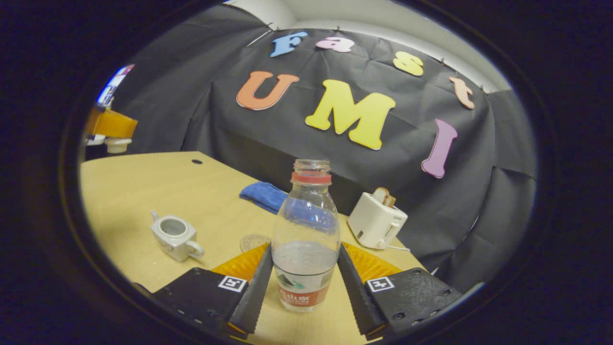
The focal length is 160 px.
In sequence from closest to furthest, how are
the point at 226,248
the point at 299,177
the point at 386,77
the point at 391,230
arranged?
the point at 299,177
the point at 226,248
the point at 391,230
the point at 386,77

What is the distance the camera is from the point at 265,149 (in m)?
0.722

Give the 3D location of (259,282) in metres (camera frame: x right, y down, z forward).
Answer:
(-0.030, 0.075, 0.087)

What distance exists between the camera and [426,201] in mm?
545

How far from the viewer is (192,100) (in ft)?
2.212

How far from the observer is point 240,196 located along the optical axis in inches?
18.16

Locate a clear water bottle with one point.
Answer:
[306, 239]

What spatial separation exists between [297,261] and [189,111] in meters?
1.096

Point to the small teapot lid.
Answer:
[118,143]

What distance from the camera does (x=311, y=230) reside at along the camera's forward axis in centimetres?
11.2

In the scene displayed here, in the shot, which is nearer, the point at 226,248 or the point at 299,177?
the point at 299,177

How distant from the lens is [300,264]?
0.361 feet

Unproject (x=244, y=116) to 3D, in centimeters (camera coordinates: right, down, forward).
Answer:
(-31.1, -42.9, 72.1)

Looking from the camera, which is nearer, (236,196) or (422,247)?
(236,196)

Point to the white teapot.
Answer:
(173, 235)

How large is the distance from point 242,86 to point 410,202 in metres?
1.149

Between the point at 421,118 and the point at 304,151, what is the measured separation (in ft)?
1.922

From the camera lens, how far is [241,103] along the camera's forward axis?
28.64 inches

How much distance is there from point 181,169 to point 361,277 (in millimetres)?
665

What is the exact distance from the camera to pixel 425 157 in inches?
20.18

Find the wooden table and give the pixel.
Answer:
(143, 187)
